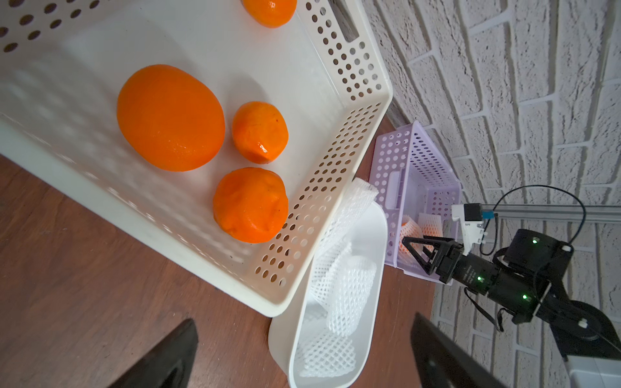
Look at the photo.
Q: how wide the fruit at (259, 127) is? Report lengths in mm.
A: Measured across, the fruit at (259, 127) comes to 58 millimetres.
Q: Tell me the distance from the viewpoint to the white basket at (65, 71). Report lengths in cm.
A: From where the picture was taken, the white basket at (65, 71) is about 16.4 centimetres away.
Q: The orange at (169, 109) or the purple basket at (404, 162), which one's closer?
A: Between the purple basket at (404, 162) and the orange at (169, 109), the lens is nearest to the orange.
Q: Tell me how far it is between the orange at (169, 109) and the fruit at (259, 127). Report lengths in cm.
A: As the crow flies, the orange at (169, 109) to the fruit at (259, 127) is 8.1 centimetres.
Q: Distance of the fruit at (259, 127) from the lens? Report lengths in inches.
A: From where the picture was taken, the fruit at (259, 127) is about 8.7 inches away.
